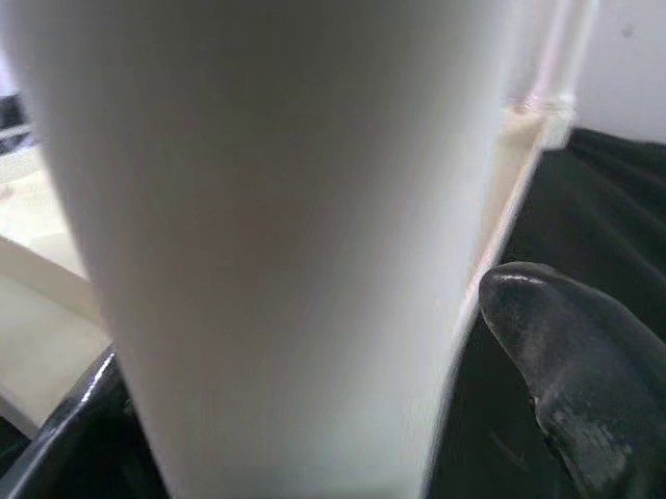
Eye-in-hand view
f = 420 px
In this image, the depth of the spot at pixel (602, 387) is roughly 6.0 cm.
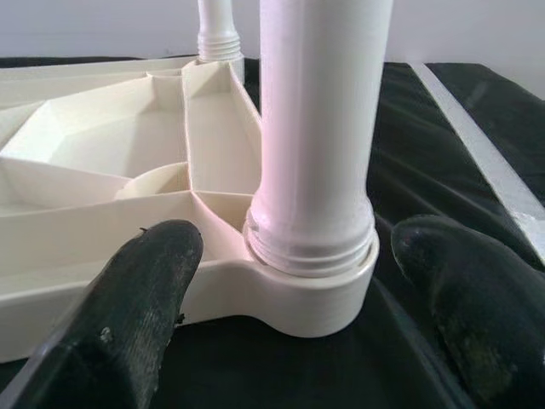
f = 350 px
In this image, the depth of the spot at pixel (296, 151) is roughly 10.8 cm.
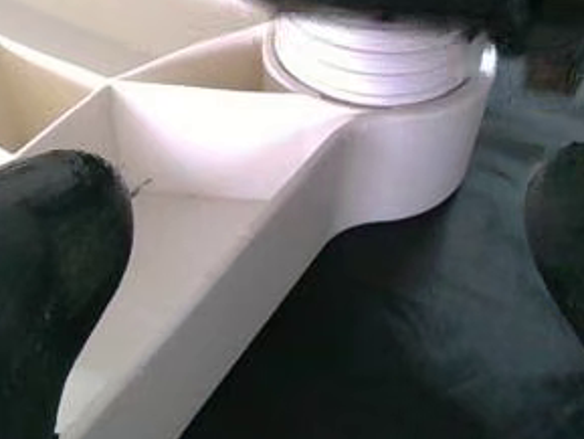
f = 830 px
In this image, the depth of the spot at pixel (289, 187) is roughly 15.9 cm.
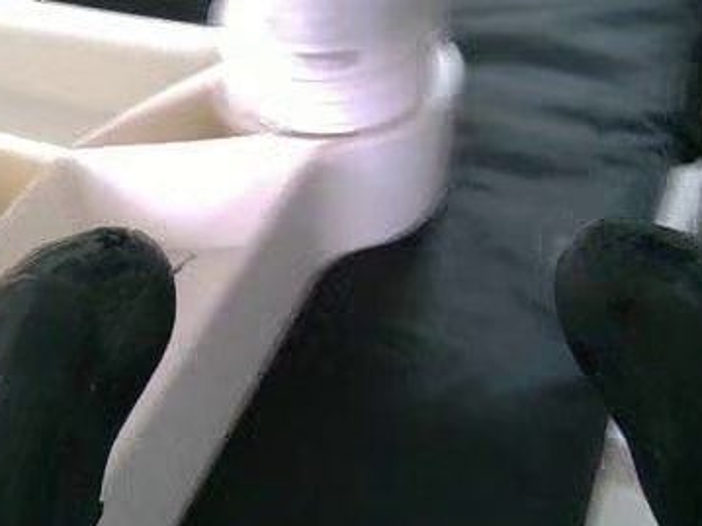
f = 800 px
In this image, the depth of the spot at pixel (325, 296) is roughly 19.1 cm.
